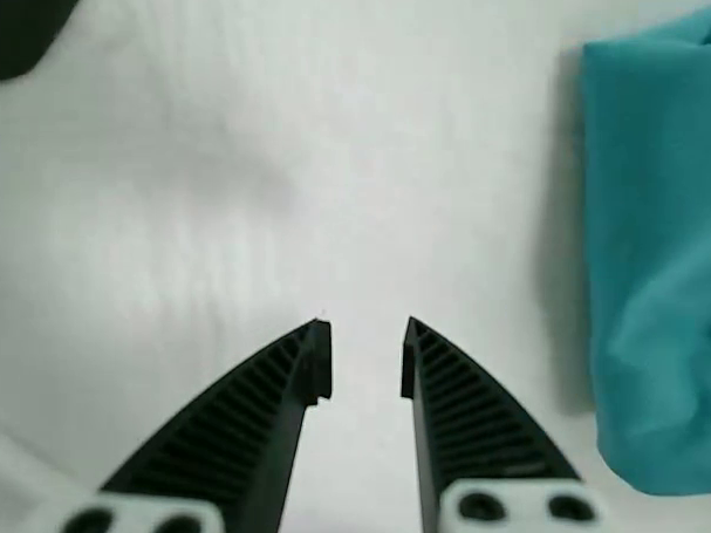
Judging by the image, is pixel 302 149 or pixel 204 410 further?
pixel 302 149

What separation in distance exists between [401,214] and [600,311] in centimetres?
7.0

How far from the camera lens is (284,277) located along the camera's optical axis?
0.17 meters

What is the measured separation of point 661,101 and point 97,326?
18.0cm

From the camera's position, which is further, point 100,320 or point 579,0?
point 100,320

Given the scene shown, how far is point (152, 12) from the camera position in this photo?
13.7 centimetres

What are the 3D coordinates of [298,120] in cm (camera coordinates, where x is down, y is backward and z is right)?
(-4.1, -14.9, -1.6)

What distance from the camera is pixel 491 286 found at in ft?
0.56

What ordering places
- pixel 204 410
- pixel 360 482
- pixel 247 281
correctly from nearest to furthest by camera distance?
pixel 204 410, pixel 247 281, pixel 360 482

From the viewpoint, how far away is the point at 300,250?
166 mm

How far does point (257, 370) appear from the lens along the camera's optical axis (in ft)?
0.36

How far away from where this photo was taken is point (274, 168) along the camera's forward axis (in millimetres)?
155

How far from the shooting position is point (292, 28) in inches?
5.48

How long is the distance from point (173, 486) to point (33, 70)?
12.1cm

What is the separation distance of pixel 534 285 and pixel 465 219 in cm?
3.3

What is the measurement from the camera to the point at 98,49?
5.53 inches

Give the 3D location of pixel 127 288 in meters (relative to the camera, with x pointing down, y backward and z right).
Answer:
(0.007, -0.171, -0.073)

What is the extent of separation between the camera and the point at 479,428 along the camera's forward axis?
3.65 inches

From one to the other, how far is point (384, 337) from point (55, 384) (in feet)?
0.38

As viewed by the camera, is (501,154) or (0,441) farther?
(0,441)

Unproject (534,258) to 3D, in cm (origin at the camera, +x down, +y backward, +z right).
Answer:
(-0.3, -16.8, 5.7)

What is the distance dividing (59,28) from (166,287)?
78 millimetres

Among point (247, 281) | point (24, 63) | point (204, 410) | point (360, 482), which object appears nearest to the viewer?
point (204, 410)
